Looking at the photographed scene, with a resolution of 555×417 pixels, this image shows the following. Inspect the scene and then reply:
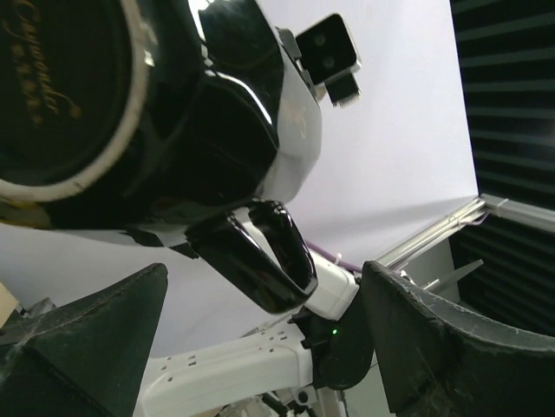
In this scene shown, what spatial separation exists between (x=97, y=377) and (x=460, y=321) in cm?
9.5

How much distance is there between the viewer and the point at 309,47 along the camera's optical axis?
10.11 inches

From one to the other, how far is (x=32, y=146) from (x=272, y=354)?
13.86 inches

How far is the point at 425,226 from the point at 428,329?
0.80 m

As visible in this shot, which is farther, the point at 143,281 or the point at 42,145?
the point at 143,281

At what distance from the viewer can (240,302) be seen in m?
0.70

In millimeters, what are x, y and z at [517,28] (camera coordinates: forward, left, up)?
(1581, -1116, 867)

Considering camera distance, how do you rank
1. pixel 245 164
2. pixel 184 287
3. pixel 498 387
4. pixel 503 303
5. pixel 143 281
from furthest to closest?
pixel 503 303
pixel 184 287
pixel 143 281
pixel 245 164
pixel 498 387

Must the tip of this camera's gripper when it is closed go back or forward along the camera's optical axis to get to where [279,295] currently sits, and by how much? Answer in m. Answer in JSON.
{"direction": "back", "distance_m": 0.039}

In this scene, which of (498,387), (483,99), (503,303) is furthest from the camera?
(503,303)

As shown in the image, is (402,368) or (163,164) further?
(402,368)

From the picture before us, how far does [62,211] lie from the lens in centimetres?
6.3

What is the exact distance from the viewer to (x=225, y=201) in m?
0.08

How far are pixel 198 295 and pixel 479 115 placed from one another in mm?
2044

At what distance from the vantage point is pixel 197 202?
7.3cm

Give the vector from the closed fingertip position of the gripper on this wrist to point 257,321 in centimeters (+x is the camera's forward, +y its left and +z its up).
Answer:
(58.5, 4.6, -21.5)

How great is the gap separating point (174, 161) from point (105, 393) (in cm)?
7.4

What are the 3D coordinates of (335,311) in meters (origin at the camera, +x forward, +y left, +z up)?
(0.377, -0.060, -0.112)

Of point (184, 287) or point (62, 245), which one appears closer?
point (62, 245)

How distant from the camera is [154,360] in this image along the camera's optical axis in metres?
0.38

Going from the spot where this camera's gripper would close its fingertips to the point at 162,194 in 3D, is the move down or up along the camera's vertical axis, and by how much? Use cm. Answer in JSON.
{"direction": "up", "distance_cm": 2.8}

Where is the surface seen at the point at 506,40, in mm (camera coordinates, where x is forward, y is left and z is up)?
(1655, -1117, 848)

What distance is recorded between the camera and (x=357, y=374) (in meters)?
0.38

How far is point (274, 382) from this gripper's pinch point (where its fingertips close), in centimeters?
27.5

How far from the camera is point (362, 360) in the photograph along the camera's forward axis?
0.38 meters

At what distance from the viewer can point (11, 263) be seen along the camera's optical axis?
522 mm

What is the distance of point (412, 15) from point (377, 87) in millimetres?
141
